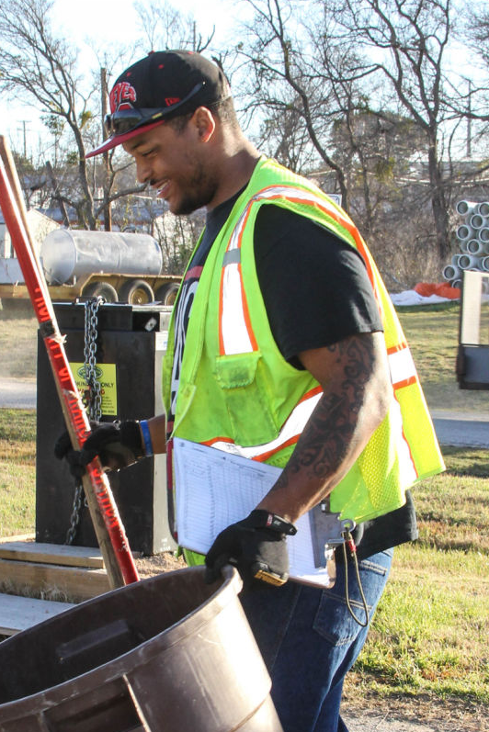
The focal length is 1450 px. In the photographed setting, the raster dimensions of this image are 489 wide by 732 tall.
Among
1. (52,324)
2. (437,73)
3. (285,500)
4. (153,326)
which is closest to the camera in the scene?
(285,500)

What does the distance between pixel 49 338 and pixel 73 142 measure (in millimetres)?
50093

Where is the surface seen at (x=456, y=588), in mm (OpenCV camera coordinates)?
(1081, 1137, 7405)

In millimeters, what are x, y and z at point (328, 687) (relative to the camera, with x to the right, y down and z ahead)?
(167, 635, 2841)

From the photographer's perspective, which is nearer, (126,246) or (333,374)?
(333,374)

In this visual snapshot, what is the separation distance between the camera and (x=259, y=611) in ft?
9.29

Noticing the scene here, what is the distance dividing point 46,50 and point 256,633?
167 feet

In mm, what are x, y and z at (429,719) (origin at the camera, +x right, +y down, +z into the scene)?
(674, 1287, 5240)

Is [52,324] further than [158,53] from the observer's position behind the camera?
Yes

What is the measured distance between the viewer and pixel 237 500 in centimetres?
285

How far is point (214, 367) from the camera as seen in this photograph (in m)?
2.86

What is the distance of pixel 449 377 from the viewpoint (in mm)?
23028

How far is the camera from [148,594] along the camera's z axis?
278 cm

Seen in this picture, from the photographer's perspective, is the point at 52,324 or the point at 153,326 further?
the point at 153,326

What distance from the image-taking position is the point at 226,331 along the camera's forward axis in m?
2.84

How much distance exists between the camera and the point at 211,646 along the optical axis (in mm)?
2372

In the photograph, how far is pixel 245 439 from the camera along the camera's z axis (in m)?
2.86

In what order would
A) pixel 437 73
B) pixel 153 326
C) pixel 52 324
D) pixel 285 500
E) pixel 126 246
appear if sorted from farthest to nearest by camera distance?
pixel 437 73 → pixel 126 246 → pixel 153 326 → pixel 52 324 → pixel 285 500

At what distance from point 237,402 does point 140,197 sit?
55.0 m

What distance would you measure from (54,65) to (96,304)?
46577 mm

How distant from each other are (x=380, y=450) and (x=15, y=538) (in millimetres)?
4567

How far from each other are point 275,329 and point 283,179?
0.35m

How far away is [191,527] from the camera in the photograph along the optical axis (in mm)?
2925
